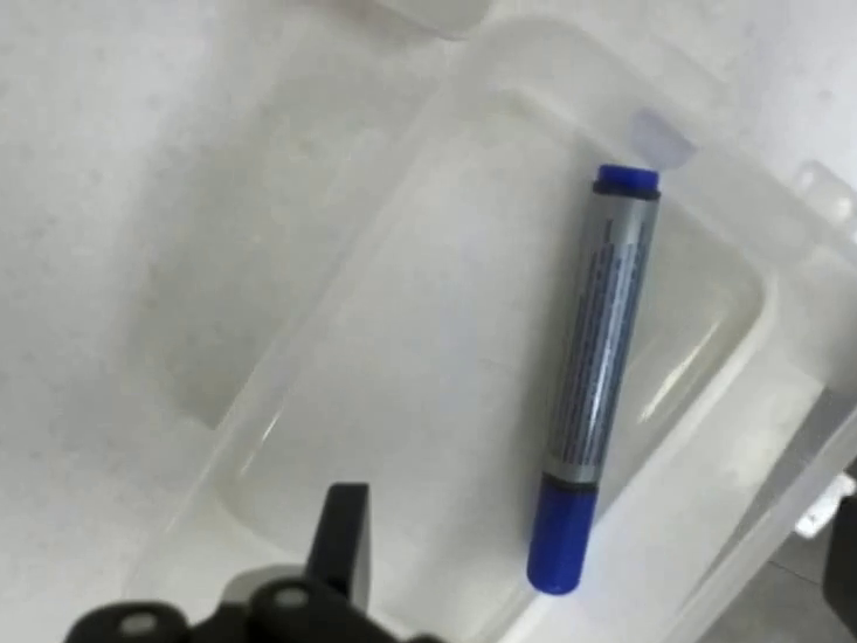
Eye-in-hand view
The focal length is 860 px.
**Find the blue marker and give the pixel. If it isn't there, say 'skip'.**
(591, 375)

